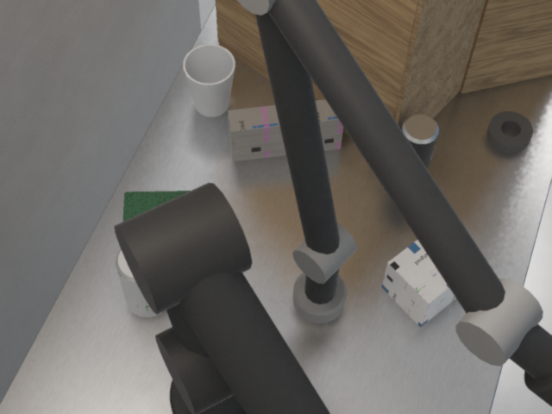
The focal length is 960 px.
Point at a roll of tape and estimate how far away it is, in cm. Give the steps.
Position in the image: (505, 141)
Edge pixels: (489, 125), (530, 139)
Apparent size = sqrt((530 - 489)^2 + (139 - 125)^2) = 43 px
Physical size ≈ 6.7 cm
Depth = focal length * physical size / apparent size = 960 * 6.7 / 43 = 149.6 cm
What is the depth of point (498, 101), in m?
1.582
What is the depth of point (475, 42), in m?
1.476
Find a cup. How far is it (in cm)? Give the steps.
Position in the image: (210, 71)
Edge pixels: (202, 45), (223, 112)
Apparent size = sqrt((223 - 202)^2 + (112 - 45)^2) = 70 px
Physical size ≈ 11.4 cm
Depth = focal length * physical size / apparent size = 960 * 11.4 / 70 = 156.3 cm
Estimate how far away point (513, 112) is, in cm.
154.7
